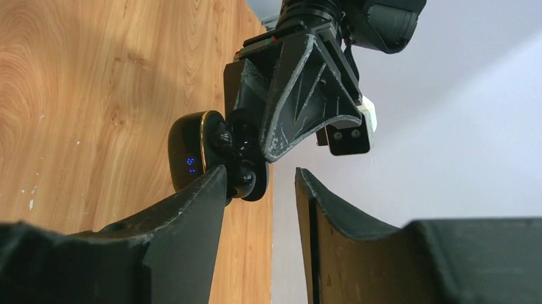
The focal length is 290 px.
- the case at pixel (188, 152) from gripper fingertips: 3.9 cm.
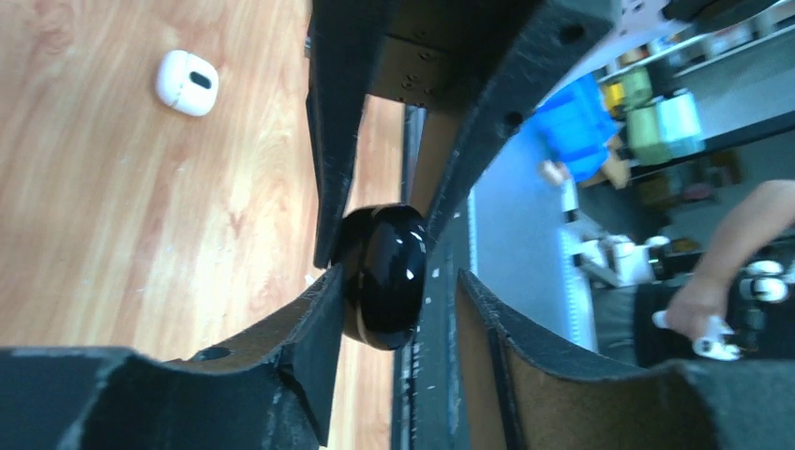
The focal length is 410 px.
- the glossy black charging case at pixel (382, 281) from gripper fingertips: 1.5 cm.
